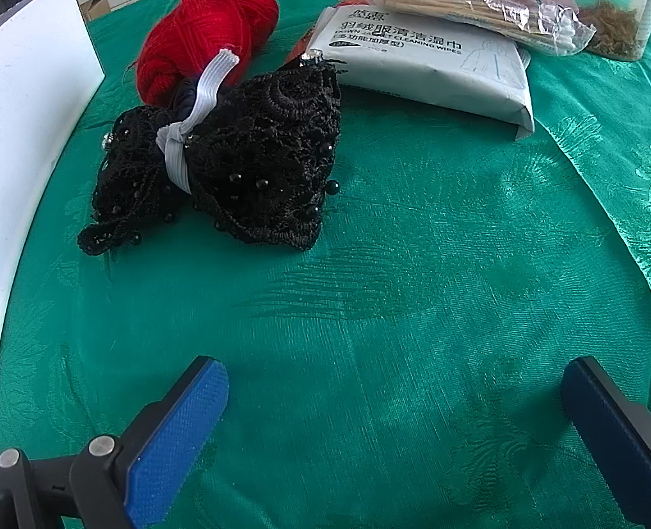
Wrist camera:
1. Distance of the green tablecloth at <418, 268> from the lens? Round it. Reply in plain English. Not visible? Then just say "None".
The z-distance from the camera to the green tablecloth at <418, 268> is 5 inches.
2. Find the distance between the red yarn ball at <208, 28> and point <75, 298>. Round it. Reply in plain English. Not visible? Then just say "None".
Measured in 3D, the distance from the red yarn ball at <208, 28> to point <75, 298> is 5 inches.
